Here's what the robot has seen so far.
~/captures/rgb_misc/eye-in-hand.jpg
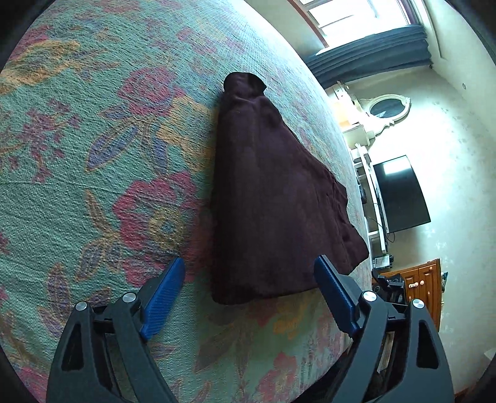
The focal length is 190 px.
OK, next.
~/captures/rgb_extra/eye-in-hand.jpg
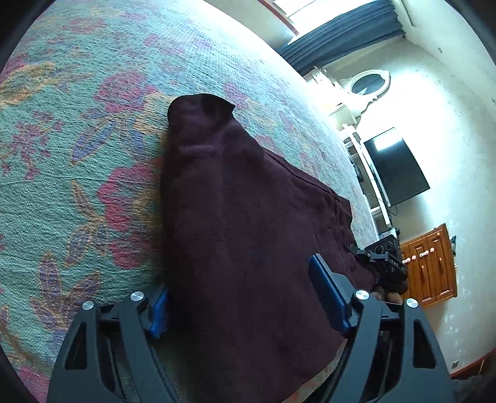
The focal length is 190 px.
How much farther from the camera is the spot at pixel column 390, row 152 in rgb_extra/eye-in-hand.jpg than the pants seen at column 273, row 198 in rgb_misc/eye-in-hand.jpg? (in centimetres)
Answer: 135.8 centimeters
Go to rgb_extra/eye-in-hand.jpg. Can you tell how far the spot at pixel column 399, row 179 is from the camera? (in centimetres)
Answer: 142.4 centimeters
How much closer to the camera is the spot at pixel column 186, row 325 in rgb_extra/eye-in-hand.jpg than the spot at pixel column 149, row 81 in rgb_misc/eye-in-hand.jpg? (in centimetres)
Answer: 3.7 centimeters
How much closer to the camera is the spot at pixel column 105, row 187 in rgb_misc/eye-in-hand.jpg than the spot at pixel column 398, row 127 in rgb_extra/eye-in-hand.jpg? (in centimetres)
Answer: 139.9 centimeters
